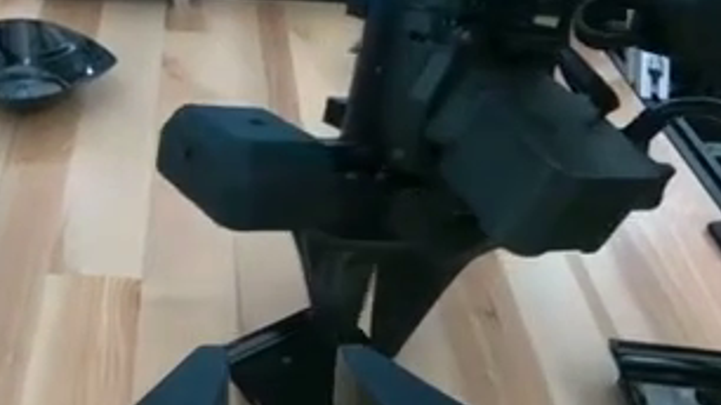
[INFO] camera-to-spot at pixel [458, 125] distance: 9.8 inches
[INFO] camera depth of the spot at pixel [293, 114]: 18.4 inches
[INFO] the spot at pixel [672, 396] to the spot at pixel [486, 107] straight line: 6.9 inches
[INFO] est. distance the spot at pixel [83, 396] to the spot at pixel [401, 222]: 5.6 inches
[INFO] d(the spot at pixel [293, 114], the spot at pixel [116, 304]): 7.3 inches
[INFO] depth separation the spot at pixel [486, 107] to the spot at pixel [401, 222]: 1.5 inches
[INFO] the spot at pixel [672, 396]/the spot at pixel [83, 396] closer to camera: the spot at pixel [83, 396]
